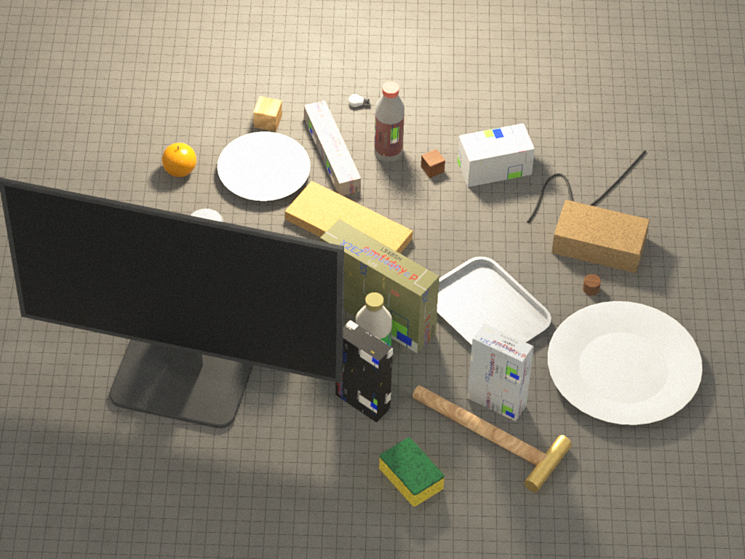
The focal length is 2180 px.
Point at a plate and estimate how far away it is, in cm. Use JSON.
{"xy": [263, 166], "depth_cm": 404.6}
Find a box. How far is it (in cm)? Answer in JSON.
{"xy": [334, 207], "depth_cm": 396.0}
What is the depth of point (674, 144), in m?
4.107
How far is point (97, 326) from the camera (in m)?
3.672
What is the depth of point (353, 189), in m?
4.005
